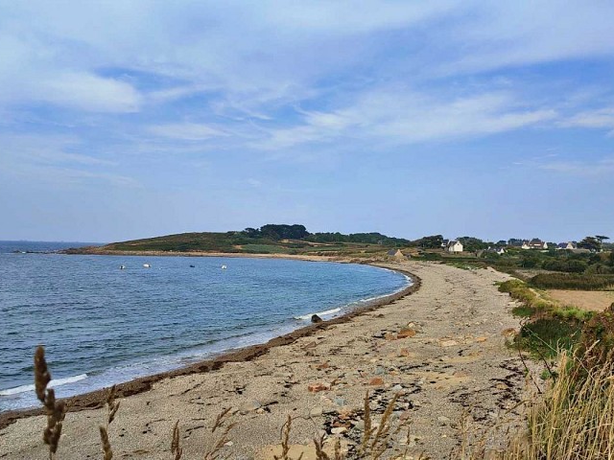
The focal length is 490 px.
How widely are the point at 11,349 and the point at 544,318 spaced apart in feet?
78.9

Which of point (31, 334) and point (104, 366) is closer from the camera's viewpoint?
point (104, 366)

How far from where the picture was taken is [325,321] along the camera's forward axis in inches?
1239

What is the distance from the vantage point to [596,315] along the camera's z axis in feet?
24.2

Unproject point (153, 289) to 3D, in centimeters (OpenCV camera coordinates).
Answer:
(-1665, 654, 5315)

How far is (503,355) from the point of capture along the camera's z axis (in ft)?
54.0

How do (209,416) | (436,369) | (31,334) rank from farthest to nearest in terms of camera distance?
1. (31,334)
2. (436,369)
3. (209,416)

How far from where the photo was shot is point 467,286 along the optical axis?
174 feet

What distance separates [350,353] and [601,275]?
44.8 m

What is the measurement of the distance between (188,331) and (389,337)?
12205mm

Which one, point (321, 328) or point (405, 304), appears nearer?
point (321, 328)

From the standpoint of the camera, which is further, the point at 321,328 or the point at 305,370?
the point at 321,328

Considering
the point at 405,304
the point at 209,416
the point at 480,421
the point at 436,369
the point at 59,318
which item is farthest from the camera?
the point at 405,304

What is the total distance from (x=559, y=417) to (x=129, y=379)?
52.3 feet

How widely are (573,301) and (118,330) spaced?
31.1m

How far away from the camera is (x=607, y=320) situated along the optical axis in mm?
7526

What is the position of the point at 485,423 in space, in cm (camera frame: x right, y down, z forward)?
(346, 374, 965)

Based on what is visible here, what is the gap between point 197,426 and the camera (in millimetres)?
11148

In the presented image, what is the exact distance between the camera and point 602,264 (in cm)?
7241

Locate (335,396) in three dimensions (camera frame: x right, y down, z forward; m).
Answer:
(0.72, 4.28, 12.70)

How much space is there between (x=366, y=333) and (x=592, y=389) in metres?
20.3

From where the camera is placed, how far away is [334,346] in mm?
21809

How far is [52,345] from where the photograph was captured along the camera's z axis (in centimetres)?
2358
